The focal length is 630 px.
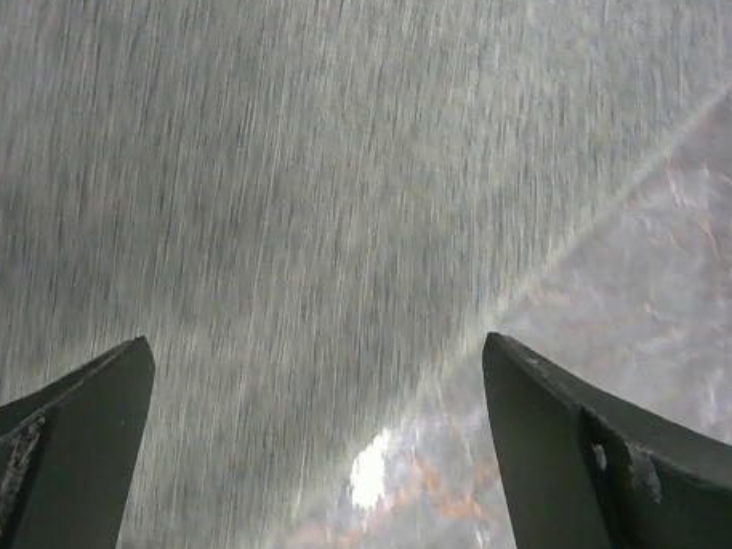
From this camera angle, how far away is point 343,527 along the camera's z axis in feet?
0.684

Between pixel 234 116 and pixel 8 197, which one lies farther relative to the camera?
pixel 234 116

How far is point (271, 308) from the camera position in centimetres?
17.9

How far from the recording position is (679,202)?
0.887ft

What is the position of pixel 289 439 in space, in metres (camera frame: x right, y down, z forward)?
(-0.024, 0.050, 0.190)

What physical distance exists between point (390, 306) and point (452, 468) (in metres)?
0.071

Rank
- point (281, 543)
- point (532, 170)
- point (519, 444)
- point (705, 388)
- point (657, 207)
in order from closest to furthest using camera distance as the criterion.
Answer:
1. point (519, 444)
2. point (281, 543)
3. point (532, 170)
4. point (657, 207)
5. point (705, 388)

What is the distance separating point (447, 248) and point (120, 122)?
10.9 cm

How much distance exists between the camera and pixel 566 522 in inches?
4.02

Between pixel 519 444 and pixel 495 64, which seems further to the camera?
pixel 495 64

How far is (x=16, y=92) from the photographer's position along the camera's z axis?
0.136m

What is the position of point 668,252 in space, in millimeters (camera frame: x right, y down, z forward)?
(127, -9, 272)

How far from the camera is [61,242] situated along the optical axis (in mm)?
146

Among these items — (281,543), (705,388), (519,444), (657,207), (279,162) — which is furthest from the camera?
(705,388)

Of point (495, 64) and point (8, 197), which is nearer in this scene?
point (8, 197)

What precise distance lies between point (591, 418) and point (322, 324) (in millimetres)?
103

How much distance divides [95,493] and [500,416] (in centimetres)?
8.4

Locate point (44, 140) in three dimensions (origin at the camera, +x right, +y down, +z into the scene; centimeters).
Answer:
(-7.5, -3.1, 14.0)

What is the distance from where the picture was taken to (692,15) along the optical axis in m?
0.252

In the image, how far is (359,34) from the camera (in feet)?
0.584

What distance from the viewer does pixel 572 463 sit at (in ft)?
0.326

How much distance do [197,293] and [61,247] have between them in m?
0.036

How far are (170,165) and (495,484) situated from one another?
0.171m
